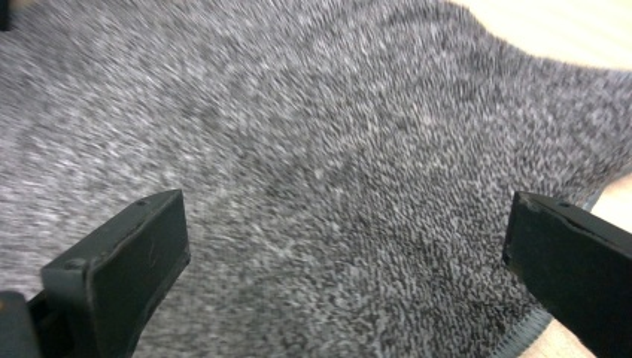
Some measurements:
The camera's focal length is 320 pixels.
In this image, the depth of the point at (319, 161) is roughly 14 centimetres.
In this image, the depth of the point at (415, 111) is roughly 15 centimetres.
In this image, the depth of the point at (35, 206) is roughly 13 centimetres.
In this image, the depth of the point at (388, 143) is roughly 14 centimetres.
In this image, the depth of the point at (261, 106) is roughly 15 centimetres.
